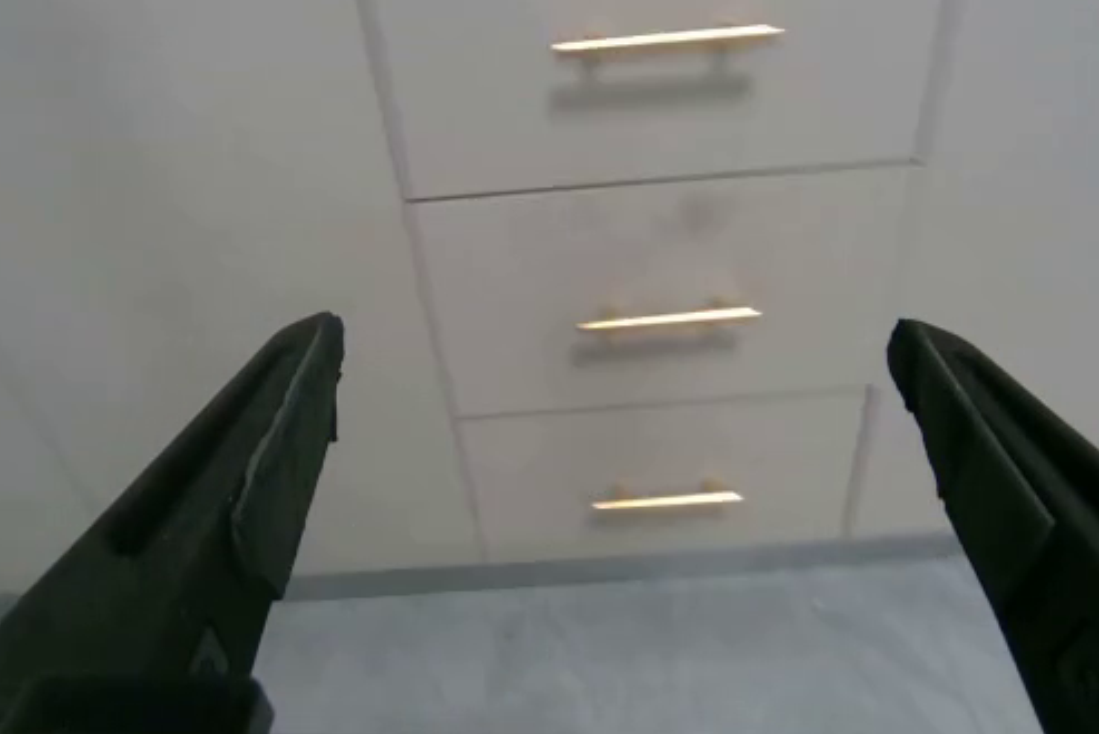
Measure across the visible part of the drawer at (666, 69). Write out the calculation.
Physical span ≈ 41.7 cm
Edges: (388, 78), (929, 61)
Span in the image = √((929 - 388)² + (78 - 61)²) = 541 px
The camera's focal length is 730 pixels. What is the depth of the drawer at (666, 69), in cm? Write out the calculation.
Distance = focal length × physical span / span in the image = 730 × 41.7 / 541 = 56.3 cm
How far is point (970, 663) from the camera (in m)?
0.775
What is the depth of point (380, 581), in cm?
91.0
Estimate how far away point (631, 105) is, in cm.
56.6
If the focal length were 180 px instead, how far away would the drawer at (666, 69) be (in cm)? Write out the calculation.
Distance = focal length × physical span / span in the image = 180 × 41.7 / 541 = 13.9 cm
